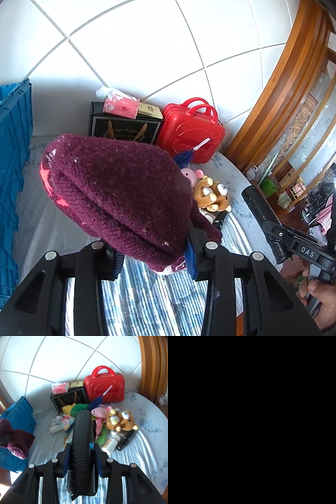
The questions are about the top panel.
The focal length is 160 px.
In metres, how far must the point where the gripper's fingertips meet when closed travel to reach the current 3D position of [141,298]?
0.348

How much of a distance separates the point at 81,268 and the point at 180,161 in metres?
0.544

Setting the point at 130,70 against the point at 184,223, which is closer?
the point at 184,223

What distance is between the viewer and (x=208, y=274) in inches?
2.55

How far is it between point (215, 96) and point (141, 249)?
33.87 inches

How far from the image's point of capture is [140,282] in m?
0.336

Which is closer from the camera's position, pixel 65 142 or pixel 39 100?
pixel 65 142

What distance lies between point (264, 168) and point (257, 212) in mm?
1406

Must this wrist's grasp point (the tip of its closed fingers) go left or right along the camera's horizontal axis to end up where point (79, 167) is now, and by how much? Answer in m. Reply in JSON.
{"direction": "left", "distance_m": 0.027}

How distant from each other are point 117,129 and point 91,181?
555 mm

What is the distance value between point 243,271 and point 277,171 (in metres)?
1.970

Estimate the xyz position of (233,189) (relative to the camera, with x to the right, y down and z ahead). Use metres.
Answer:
(0.360, 0.114, 0.805)

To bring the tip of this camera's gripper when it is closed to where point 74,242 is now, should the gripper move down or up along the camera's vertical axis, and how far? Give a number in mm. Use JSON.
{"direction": "down", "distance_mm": 170}

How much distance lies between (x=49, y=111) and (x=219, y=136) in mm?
759

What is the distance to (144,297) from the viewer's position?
0.309m

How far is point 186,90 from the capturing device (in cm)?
68.9

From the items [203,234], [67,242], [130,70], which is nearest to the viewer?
[203,234]

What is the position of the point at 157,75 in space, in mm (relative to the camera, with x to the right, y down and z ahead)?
(-35, -385, 586)

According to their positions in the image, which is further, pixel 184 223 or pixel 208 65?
pixel 208 65

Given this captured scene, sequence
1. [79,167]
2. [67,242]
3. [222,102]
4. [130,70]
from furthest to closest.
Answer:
[222,102], [130,70], [67,242], [79,167]

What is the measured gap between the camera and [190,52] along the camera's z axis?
0.540 meters

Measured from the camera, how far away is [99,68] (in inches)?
18.78

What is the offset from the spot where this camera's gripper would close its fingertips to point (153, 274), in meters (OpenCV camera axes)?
(-0.020, 0.253, 0.239)

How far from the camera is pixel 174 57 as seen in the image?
1.785ft

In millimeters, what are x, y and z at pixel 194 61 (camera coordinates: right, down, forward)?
(127, -470, 580)

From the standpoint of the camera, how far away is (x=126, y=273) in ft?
1.116

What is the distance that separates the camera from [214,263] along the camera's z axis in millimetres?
64
